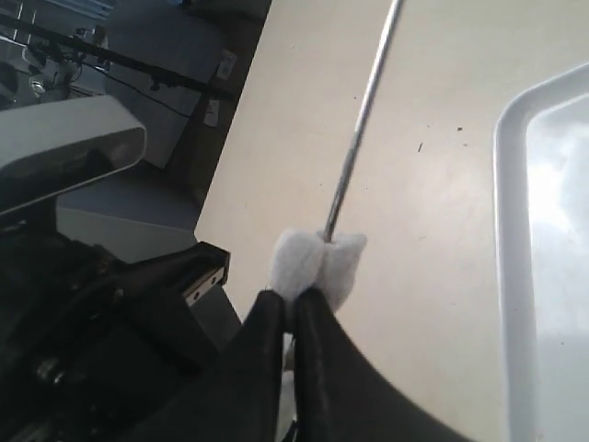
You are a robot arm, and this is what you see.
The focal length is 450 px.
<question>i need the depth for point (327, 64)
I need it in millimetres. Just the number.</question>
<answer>608</answer>
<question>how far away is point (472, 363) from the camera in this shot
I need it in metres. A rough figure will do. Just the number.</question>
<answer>0.31</answer>
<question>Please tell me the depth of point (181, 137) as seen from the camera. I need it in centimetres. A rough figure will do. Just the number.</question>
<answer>190</answer>
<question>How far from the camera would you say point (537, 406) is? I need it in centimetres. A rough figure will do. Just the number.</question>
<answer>26</answer>
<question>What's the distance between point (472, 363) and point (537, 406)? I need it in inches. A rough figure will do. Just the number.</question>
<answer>2</answer>
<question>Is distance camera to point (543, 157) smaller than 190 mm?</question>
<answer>Nope</answer>
